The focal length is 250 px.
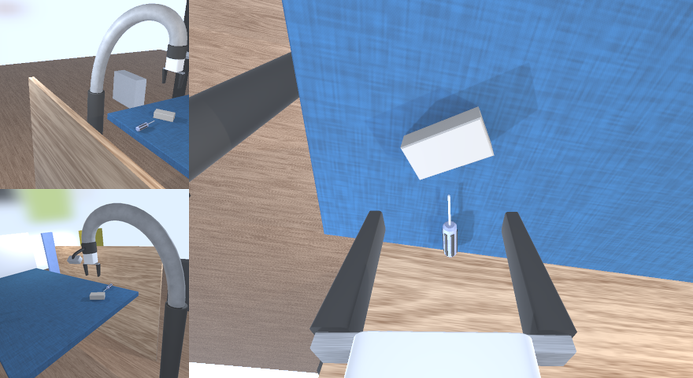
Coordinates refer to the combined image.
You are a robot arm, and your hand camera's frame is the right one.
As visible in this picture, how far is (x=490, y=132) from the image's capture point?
0.873 ft

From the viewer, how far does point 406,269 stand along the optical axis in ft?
2.35

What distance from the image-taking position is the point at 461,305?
664 mm

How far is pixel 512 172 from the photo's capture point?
0.976 feet

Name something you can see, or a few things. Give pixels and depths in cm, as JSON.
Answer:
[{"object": "screwdriver", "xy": [450, 234], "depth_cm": 34.1}, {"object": "block", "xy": [447, 144], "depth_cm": 24.5}]

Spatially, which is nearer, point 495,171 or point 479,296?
point 495,171

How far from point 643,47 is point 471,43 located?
0.14 meters

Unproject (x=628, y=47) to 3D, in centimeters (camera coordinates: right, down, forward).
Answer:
(15.8, -11.9, 21.3)

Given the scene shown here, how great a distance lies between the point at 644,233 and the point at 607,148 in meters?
0.17

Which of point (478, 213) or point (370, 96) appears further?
point (478, 213)

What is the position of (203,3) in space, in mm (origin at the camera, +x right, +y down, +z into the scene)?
(-848, -663, 908)

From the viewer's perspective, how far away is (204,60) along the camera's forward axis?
102.8cm

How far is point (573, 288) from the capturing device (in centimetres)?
76.6

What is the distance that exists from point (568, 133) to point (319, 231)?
173.2cm

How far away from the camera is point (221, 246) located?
1.81 meters

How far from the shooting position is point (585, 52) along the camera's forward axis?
217 mm

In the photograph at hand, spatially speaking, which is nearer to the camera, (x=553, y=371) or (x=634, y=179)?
(x=634, y=179)

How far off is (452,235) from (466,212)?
0.118 ft
